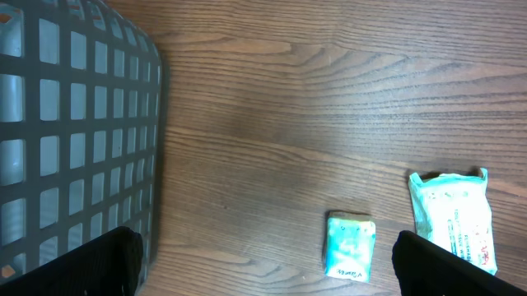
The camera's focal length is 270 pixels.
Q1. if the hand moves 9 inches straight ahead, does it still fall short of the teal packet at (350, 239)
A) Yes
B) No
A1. B

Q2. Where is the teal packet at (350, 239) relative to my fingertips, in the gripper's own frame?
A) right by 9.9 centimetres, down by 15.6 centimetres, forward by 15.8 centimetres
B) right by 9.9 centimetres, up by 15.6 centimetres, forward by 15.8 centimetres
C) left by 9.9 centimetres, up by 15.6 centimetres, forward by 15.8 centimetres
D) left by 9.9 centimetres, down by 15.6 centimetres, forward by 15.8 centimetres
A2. A

